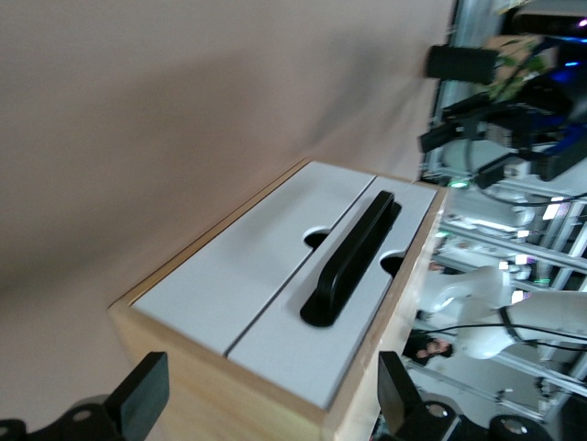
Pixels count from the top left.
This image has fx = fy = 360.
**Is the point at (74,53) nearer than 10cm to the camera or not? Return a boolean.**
False

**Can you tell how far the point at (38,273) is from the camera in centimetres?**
23.3cm.

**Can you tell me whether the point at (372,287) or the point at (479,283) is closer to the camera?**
The point at (372,287).

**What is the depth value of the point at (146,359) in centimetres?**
13.9cm.

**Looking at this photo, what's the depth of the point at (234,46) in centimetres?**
33.7cm.

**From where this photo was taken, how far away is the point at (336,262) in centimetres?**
28.8cm.

